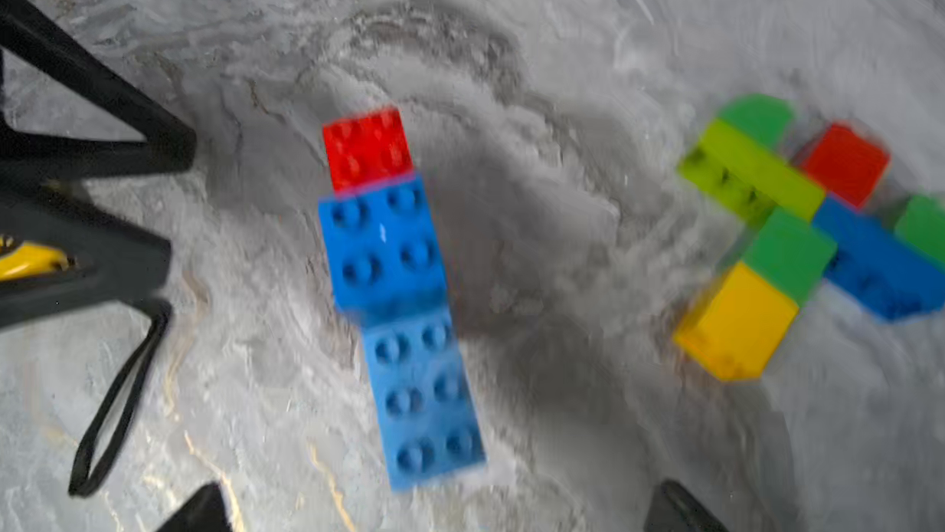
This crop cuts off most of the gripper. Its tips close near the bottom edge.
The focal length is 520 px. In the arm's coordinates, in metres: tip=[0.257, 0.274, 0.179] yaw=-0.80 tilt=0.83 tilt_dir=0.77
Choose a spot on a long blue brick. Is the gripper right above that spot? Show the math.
Long blue brick: at (422, 402)
Going straight down, the gripper lands at: (443, 486)
Offset right in the picture ≈ -0.008 m
Offset up in the picture ≈ 0.023 m
Picture right, in the arm's axes = (cos(yaw), sin(yaw)) = (cos(-0.80), sin(-0.80)) = (0.697, -0.717)
Picture up, in the arm's axes = (-sin(yaw), cos(yaw)) = (0.717, 0.697)
Move = offset right × picture right + offset up × picture up = -0.008 × (0.697, -0.717) + 0.023 × (0.717, 0.697) = (0.011, 0.022) m
Target = tip + move = (0.257, 0.274) + (0.011, 0.022) = (0.268, 0.296) m
Length of the move = √(0.011² + 0.022²) = 0.025 m
Lined up (within 0.02 m)? 0.025 ≥ 0.02, so no
